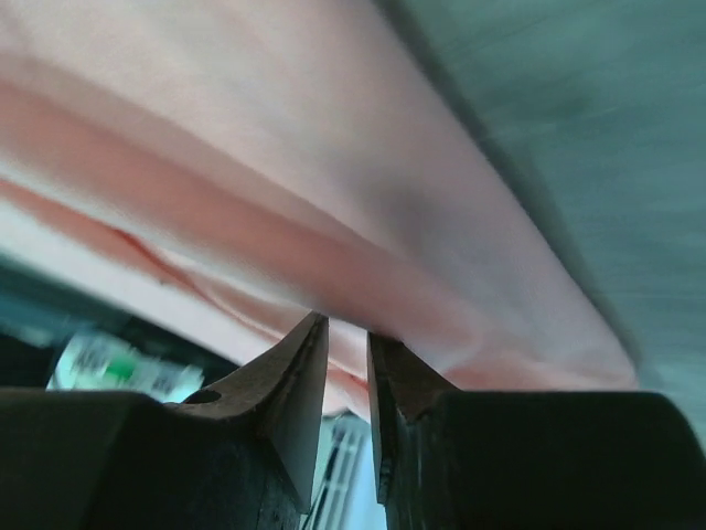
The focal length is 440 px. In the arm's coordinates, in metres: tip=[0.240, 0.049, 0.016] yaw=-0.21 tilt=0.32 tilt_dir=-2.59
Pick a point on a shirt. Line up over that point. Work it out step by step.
Shirt: pixel (331, 188)
Where the gripper would land: (346, 316)
Gap right in the picture ≈ -0.003 m
Gap up in the picture ≈ 0.059 m
Picture right, in the arm's axes = (cos(yaw), sin(yaw)) = (cos(-0.21), sin(-0.21)) = (0.978, -0.208)
Picture up, in the arm's axes = (-sin(yaw), cos(yaw)) = (0.208, 0.978)
Move = gap right × picture right + gap up × picture up = -0.003 × (0.978, -0.208) + 0.059 × (0.208, 0.978) = (0.009, 0.058) m
Target = tip + move = (0.240, 0.049) + (0.009, 0.058) = (0.249, 0.107) m
Distance to move = √(0.009² + 0.058²) = 0.059 m
Lined up before moving (within 0.02 m)? 0.059 ≥ 0.02, so no
